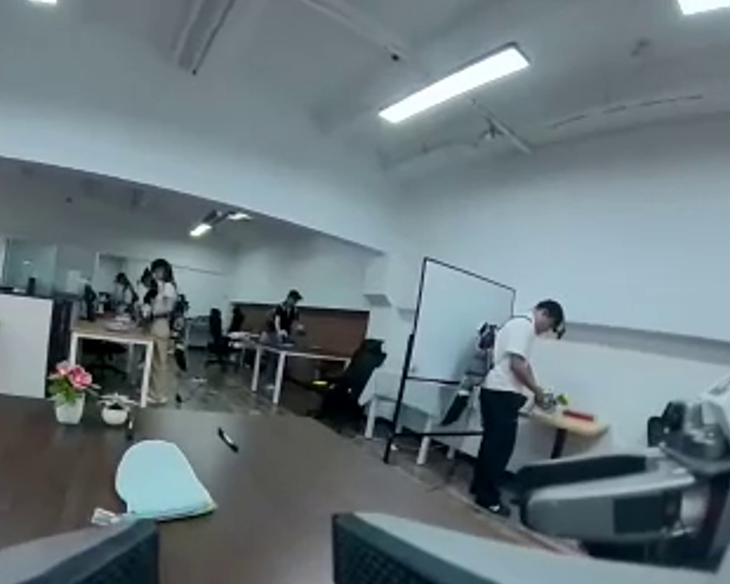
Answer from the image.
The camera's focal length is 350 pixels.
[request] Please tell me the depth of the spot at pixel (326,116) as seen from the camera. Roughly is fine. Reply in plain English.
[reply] In camera coordinates, the spot at pixel (326,116) has a depth of 3.71m.
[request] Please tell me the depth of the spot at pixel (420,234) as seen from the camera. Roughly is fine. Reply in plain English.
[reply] In camera coordinates, the spot at pixel (420,234) has a depth of 4.09m.
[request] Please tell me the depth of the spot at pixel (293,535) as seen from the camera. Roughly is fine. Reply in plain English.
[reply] In camera coordinates, the spot at pixel (293,535) has a depth of 0.46m.
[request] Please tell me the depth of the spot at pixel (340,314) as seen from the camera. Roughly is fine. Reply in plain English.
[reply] In camera coordinates, the spot at pixel (340,314) has a depth of 4.81m.
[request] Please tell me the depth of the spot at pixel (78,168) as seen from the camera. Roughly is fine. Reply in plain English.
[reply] In camera coordinates, the spot at pixel (78,168) has a depth of 2.26m.
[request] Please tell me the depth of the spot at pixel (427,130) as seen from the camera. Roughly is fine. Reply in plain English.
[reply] In camera coordinates, the spot at pixel (427,130) has a depth of 3.58m.
